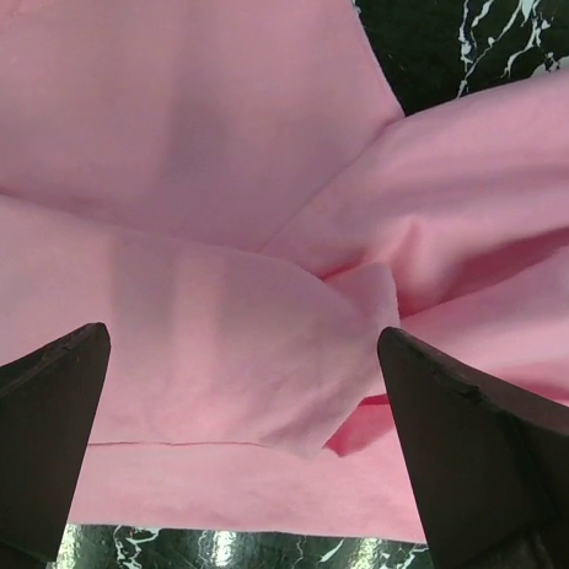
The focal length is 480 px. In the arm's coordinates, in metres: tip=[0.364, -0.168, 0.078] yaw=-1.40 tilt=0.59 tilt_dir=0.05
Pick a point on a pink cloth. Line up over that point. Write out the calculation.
Pink cloth: at (208, 176)
Where the gripper would land: (236, 299)
Offset right in the picture ≈ -0.010 m
Offset up in the picture ≈ 0.045 m
Picture right, in the arm's axes = (cos(yaw), sin(yaw)) = (cos(-1.40), sin(-1.40)) = (0.170, -0.985)
Picture up, in the arm's axes = (-sin(yaw), cos(yaw)) = (0.985, 0.170)
Move = offset right * picture right + offset up * picture up = -0.010 * (0.170, -0.985) + 0.045 * (0.985, 0.170) = (0.043, 0.018) m
Goal = tip + move = (0.364, -0.168) + (0.043, 0.018) = (0.407, -0.150) m
Length of the move = sqrt(0.043^2 + 0.018^2) = 0.047 m
Already lined up (within 0.02 m)? 0.047 >= 0.02, so no
